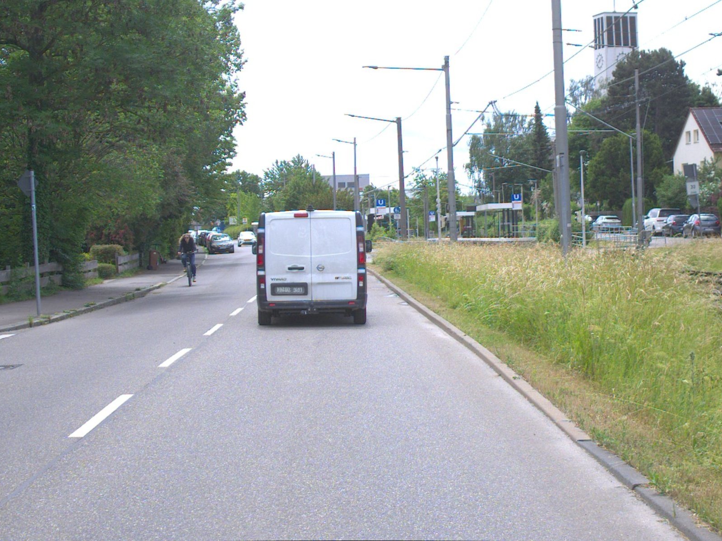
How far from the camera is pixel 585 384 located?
14245 mm

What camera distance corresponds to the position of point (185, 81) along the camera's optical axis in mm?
40960

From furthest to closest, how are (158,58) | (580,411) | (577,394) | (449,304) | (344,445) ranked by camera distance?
(158,58) > (449,304) > (577,394) > (580,411) > (344,445)

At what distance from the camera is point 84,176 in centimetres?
4361

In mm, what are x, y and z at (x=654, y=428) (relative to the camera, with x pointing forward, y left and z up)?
(11445, -2165, -1160)

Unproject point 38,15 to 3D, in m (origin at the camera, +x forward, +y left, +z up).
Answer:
(41.72, 8.71, 6.85)

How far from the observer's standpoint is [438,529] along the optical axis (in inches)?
313

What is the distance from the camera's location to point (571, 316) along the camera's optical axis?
683 inches

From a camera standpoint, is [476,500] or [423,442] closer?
[476,500]

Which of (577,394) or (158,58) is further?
(158,58)

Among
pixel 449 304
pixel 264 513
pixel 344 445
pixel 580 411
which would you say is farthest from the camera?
pixel 449 304

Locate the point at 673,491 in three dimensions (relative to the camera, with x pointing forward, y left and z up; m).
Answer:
(8.83, -1.78, -1.25)

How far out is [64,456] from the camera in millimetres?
10539

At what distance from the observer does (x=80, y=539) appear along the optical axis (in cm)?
767

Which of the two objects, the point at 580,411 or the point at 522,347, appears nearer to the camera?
the point at 580,411

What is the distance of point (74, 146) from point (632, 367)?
106 ft

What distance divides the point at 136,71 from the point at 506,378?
95.3ft

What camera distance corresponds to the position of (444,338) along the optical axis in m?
21.9

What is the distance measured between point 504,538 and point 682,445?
123 inches

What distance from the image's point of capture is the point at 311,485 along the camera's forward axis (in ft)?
30.8

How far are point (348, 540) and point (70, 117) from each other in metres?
37.9

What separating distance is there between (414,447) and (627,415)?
6.89ft

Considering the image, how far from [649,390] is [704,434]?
2081mm
